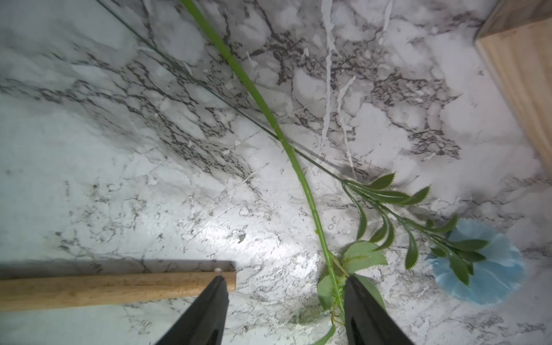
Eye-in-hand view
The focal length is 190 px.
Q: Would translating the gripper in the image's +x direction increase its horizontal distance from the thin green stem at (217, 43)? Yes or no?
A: Yes.
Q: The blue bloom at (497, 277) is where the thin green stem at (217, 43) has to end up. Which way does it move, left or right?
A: right
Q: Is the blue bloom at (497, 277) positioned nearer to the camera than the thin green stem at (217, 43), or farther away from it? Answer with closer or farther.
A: farther
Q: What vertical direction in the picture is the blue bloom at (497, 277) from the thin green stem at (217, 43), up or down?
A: down
